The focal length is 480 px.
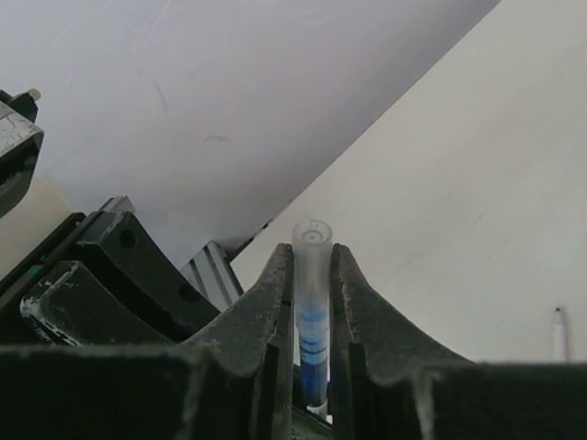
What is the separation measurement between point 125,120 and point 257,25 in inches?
8.23

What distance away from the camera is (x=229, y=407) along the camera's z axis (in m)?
0.049

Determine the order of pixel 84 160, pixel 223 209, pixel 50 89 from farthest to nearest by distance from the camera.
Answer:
pixel 223 209 > pixel 84 160 > pixel 50 89

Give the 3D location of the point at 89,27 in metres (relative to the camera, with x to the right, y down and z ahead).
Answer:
(-0.233, -0.221, 0.554)

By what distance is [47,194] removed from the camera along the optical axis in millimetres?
187

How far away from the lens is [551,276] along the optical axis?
403mm

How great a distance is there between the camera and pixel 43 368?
0.115ft

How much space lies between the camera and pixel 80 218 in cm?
19.5

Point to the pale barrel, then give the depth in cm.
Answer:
(312, 272), 14.3 cm

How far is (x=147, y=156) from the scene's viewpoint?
2.141 feet

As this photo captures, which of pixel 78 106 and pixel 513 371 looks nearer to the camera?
pixel 513 371

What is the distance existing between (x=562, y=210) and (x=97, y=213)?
1.316ft

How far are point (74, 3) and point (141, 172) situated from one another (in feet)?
0.720

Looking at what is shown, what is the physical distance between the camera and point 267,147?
711 millimetres

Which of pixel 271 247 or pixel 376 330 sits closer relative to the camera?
pixel 376 330

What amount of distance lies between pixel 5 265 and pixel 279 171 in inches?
22.77

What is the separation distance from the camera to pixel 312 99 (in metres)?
0.698

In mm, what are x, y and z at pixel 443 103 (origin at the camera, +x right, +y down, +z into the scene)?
(194, -151, 608)
